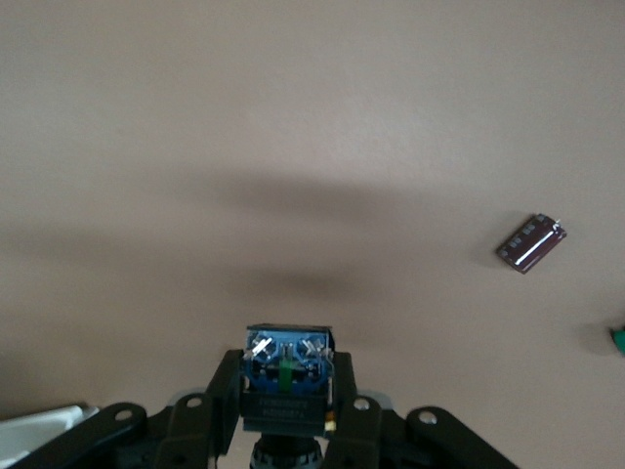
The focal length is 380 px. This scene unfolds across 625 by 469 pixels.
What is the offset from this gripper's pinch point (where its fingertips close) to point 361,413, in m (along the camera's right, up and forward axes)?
(0.025, 0.007, -0.052)

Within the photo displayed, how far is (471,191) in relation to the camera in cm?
35.1

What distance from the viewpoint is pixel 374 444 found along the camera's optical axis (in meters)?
0.10

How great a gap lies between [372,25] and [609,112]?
0.728 ft

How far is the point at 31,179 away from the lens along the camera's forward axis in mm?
389

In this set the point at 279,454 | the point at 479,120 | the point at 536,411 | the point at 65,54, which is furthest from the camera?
the point at 536,411

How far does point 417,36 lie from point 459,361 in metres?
0.31

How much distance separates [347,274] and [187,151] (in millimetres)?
198

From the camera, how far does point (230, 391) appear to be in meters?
0.13

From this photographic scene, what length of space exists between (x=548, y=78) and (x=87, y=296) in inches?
19.77

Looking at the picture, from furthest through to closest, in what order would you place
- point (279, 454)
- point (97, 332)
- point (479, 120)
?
point (97, 332)
point (479, 120)
point (279, 454)

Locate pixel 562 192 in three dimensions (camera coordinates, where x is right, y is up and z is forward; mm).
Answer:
(228, 40, 344)

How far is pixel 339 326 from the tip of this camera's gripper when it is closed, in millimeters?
229

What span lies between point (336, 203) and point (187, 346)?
0.734 ft

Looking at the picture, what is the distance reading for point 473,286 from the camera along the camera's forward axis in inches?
14.47

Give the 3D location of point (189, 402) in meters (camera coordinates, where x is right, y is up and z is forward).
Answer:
(-0.039, -0.052, 0.117)

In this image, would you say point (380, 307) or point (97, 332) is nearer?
point (380, 307)

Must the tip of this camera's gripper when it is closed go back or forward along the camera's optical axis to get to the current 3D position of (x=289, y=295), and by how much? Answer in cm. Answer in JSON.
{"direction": "forward", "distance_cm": 22.3}

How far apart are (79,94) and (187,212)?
155 millimetres

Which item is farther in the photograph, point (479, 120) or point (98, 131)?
point (98, 131)

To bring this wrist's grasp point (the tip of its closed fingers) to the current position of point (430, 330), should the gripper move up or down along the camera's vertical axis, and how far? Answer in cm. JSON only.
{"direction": "down", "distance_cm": 3.6}

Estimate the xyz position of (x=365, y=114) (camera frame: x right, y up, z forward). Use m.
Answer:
(0.047, 0.111, 0.347)

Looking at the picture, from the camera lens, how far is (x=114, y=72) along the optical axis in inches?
14.19

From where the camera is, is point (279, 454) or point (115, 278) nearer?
point (279, 454)

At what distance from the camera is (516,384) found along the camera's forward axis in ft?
1.26

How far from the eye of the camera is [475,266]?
36.4cm

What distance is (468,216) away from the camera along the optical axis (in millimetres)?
356
